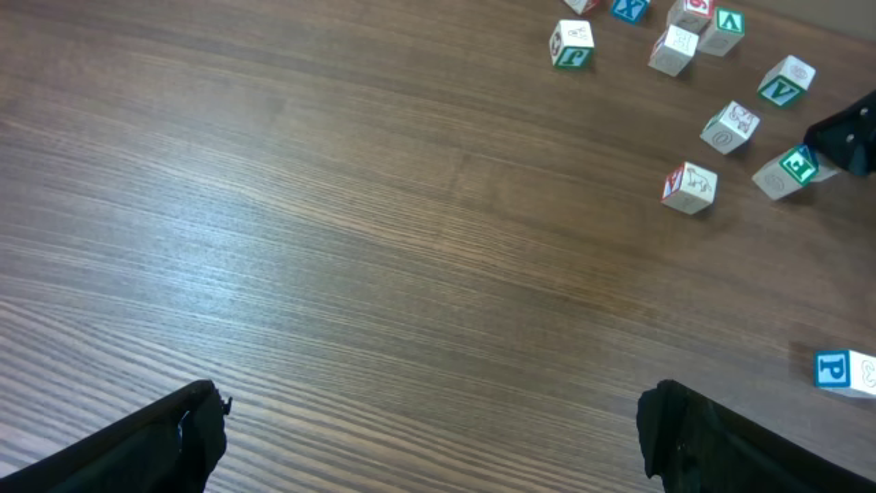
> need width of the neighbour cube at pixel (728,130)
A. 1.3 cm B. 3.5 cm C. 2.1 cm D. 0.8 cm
B
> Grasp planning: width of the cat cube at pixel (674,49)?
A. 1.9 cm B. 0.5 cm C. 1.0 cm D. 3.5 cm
D
